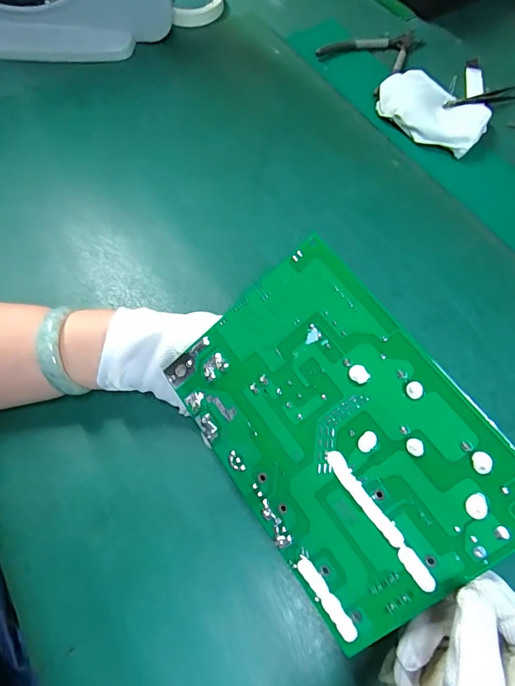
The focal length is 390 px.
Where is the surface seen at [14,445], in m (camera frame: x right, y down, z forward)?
(-0.192, 0.081, 0.312)

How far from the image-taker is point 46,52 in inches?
19.27

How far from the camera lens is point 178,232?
1.312ft

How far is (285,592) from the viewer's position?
0.28 meters

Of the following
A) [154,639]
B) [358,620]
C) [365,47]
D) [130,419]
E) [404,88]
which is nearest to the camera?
[358,620]

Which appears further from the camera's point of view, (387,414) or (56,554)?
(56,554)

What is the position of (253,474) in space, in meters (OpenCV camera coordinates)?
(-0.002, 0.081, 0.244)

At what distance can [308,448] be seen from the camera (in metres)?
0.23

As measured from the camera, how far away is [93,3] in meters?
0.47

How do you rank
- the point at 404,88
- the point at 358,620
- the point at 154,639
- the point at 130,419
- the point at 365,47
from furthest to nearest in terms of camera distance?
1. the point at 365,47
2. the point at 404,88
3. the point at 130,419
4. the point at 154,639
5. the point at 358,620

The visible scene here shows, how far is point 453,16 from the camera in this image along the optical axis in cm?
56.9

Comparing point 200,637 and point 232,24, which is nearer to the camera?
point 200,637

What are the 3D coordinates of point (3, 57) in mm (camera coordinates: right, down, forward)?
(-320, -361, 497)

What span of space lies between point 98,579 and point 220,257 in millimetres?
287

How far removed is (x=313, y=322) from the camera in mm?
243

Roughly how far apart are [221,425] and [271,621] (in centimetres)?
14.4

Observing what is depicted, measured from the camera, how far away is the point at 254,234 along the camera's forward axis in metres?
0.40

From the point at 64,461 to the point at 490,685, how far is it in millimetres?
292

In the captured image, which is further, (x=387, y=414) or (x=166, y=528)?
(x=166, y=528)

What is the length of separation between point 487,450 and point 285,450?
10.8cm

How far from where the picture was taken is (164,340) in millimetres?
282

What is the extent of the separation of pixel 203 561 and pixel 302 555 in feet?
0.32

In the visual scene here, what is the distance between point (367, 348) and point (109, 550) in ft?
0.76
